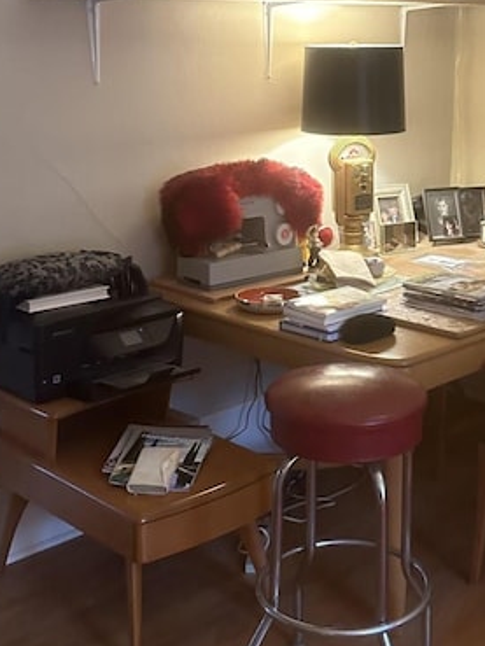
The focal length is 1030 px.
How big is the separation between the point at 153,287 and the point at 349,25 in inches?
44.7

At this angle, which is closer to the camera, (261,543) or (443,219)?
(261,543)

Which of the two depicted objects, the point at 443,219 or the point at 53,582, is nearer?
the point at 53,582

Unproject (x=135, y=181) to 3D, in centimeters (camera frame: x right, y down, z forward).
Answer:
(-30, -41, 298)

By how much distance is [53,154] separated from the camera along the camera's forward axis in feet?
9.20

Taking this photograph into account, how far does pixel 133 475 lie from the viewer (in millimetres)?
2479

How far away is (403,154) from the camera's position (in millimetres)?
3660

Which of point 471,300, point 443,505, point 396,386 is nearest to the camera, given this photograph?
point 396,386

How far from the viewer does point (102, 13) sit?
2794 millimetres

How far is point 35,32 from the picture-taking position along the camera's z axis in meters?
2.69

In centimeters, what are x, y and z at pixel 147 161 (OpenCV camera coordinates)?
(-27, -47, 299)

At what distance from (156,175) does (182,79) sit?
0.29 m

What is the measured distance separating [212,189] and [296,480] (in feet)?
3.25

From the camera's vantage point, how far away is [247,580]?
9.27ft

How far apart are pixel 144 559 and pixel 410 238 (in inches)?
61.6

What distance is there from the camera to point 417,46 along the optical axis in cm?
361

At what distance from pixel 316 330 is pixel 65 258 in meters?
0.70

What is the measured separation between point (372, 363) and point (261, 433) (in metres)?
1.17

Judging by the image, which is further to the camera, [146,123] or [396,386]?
[146,123]

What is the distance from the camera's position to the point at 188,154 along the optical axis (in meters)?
3.07

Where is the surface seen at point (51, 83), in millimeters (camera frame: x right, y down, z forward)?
(-499, -634, 2751)

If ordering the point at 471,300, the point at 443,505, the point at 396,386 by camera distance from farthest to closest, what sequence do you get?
the point at 443,505 → the point at 471,300 → the point at 396,386

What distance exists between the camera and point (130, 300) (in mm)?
2680
